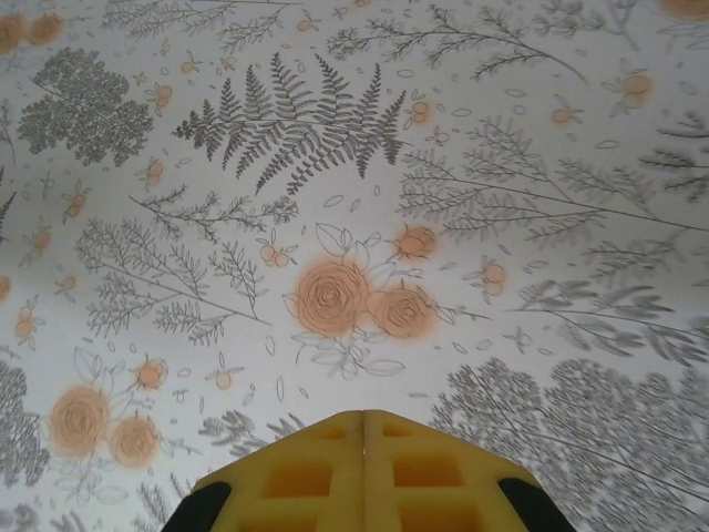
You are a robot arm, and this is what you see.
How far back from the lens is the point at x=558, y=381?
[a] 96 mm [b] 44 mm [c] 210 mm

[c] 210 mm

Compute the depth of the point at x=398, y=449 in camera coordinates.
[a] 17 mm [b] 35 mm [c] 72 mm

[c] 72 mm

Estimate the camera's range to the point at x=85, y=34.
[a] 1153 mm [b] 336 mm [c] 2135 mm [d] 623 mm

[b] 336 mm

Checking: how far is the point at x=571, y=263 from my camera right now?
[a] 221 mm [b] 319 mm

[a] 221 mm

What distance is the point at x=399, y=130 from the camera at?
[a] 556 mm [b] 259 mm [c] 1192 mm

[b] 259 mm

Is the point at x=608, y=244 nearer to the point the photo was taken from than the point at x=201, y=98?
[a] No [b] Yes

[b] Yes

